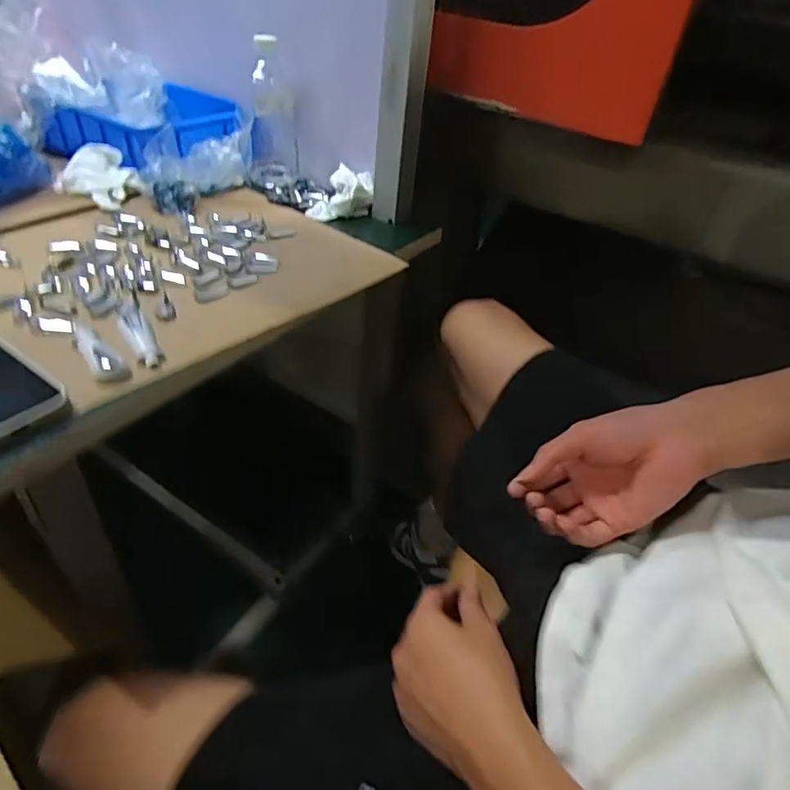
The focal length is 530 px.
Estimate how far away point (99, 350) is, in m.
0.439
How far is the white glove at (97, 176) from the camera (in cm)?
69.9
